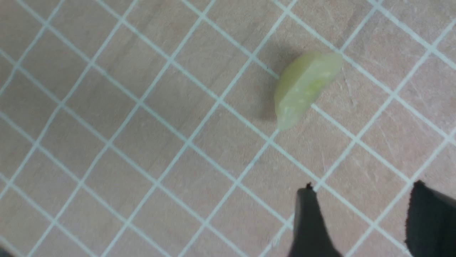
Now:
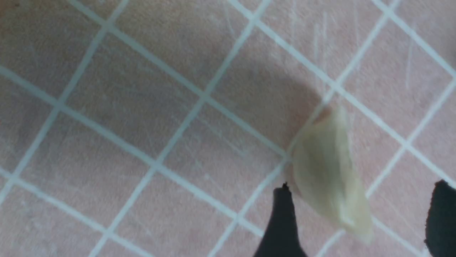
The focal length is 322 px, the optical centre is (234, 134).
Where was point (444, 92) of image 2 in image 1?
out of view
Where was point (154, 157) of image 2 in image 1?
[433, 46]
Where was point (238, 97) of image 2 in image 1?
out of view
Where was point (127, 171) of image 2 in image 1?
[413, 54]
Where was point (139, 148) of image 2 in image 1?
[423, 38]
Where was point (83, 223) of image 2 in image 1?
[377, 90]
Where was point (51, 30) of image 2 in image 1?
out of view
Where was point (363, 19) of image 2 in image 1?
out of view
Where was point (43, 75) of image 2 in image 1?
out of view
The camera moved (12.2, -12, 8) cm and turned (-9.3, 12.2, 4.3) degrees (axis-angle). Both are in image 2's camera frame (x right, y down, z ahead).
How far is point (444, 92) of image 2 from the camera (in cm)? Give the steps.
Match in image 1: out of view, so can't triangulate
Depth by eye ≈ 16.8 cm
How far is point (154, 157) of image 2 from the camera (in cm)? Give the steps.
Match in image 1: (433, 46)
Lens distortion: small
Corrected for the turn = (433, 46) rotated by (9.3, -12.2, -4.3) degrees = (348, -13)
Parallax in x = 348 - 154 = 194 px
Pixels from centre = 348 - 234 = 114 px
Depth = (focal length × move right - pixels from centre × move ahead) / parallax = (322 × 12.2 - 114 × 8) / 194 = (3928.4 - 912) / 194 = 3016.4 / 194 = 15.5 cm
